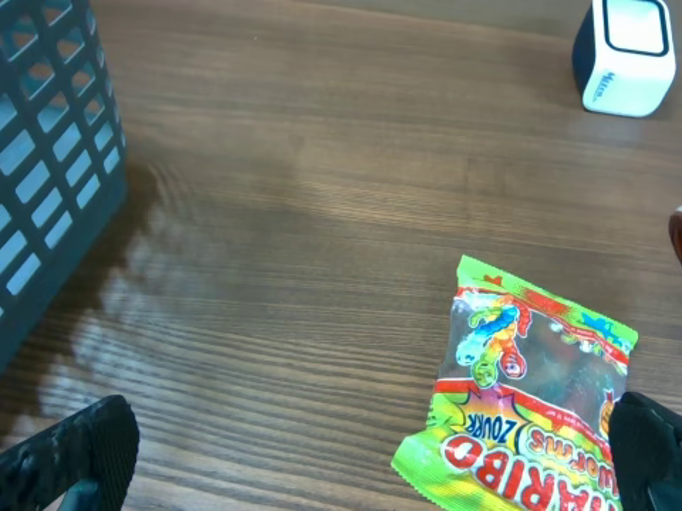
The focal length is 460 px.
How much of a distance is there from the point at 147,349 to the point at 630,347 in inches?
13.39

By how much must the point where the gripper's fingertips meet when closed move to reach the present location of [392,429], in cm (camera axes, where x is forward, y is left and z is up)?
(19.6, -2.7, -7.7)

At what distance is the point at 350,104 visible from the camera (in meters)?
0.49

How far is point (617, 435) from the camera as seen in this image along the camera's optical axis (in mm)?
86

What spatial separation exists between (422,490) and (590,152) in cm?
38.1

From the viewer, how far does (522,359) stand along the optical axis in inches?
11.08

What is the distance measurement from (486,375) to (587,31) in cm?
44.4

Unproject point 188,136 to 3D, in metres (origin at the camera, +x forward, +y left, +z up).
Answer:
(0.449, 0.144, 0.113)

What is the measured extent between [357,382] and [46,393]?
0.639 ft

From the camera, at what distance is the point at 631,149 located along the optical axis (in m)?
0.47

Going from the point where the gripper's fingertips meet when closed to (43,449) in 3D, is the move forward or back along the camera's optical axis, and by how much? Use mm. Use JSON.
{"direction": "back", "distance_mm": 22}

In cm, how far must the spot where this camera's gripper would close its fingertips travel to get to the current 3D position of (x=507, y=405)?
19.8

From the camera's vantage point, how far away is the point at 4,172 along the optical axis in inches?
9.98

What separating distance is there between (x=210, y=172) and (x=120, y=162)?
7.7cm

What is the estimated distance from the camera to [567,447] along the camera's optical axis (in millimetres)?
252

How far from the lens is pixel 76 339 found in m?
0.32

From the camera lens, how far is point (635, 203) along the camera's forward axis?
0.42 m

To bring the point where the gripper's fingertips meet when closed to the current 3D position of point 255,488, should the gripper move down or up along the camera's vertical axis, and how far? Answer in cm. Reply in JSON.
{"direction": "down", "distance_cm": 10.1}

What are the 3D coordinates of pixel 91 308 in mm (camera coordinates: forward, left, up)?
(336, 174, -37)

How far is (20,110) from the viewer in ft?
0.83

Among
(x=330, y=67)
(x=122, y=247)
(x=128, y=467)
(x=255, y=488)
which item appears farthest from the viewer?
(x=330, y=67)

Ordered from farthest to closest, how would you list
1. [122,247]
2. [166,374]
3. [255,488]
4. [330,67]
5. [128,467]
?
[330,67]
[122,247]
[166,374]
[255,488]
[128,467]

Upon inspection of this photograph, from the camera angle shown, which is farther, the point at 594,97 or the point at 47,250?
the point at 594,97

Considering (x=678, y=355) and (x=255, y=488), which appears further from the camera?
(x=678, y=355)

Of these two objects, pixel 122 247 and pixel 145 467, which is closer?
pixel 145 467

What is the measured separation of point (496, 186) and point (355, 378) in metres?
0.23

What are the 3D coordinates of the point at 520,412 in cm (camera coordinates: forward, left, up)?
(25.9, -10.4, -9.1)
